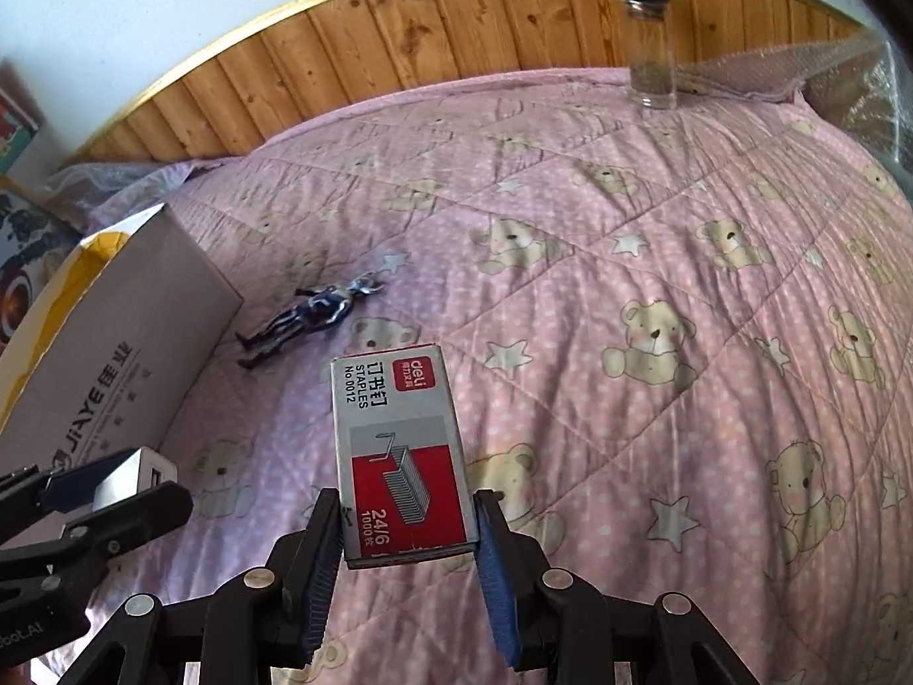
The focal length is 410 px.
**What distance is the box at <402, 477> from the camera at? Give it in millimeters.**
112 mm

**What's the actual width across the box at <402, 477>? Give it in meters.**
0.036 m

